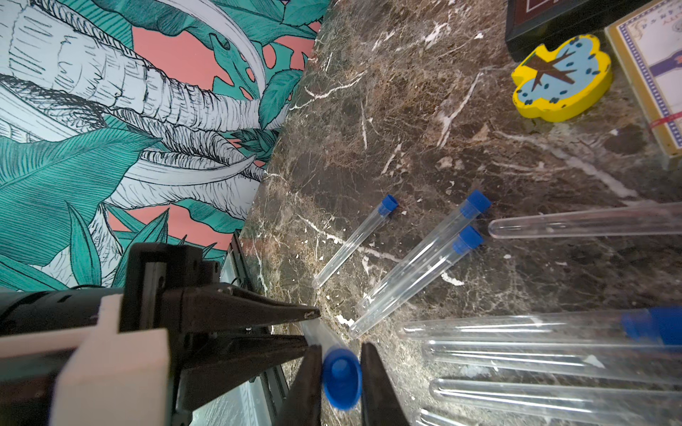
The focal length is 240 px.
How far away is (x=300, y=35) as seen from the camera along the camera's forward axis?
60.6 centimetres

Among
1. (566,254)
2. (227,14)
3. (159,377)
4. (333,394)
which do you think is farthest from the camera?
(227,14)

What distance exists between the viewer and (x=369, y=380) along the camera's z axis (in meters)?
0.07

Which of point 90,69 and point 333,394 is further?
point 90,69

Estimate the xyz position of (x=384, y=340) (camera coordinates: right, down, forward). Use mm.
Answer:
(45, 112, 235)

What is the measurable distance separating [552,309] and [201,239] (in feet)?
2.41

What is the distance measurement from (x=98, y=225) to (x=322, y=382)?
2.343 ft

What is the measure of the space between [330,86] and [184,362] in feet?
1.51

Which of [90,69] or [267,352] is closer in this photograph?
[267,352]

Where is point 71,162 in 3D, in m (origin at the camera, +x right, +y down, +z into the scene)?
(-0.543, -0.109, 0.486)

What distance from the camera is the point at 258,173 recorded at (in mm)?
678

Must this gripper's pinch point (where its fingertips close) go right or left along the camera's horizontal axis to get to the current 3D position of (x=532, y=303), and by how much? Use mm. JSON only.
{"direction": "right", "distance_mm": 127}

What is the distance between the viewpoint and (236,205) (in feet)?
2.24

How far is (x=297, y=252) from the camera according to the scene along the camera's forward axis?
403mm

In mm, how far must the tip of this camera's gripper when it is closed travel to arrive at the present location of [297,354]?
61

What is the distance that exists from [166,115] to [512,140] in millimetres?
645

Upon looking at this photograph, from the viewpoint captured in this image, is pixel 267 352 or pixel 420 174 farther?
pixel 420 174

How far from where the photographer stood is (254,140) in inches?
25.33

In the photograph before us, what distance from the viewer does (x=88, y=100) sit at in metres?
0.47

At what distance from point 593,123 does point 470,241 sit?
4.00 inches

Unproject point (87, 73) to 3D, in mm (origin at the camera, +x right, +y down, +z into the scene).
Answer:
(-475, -258, 452)

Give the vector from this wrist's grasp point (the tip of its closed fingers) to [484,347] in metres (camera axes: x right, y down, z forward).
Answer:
(0.103, 0.034, 0.073)

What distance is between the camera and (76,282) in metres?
0.57

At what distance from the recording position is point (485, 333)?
0.17 m

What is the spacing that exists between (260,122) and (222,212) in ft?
0.83

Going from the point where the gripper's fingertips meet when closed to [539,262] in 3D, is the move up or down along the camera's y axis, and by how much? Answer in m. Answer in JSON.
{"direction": "up", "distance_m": 0.024}

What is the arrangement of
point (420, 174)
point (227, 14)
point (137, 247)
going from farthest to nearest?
1. point (227, 14)
2. point (420, 174)
3. point (137, 247)
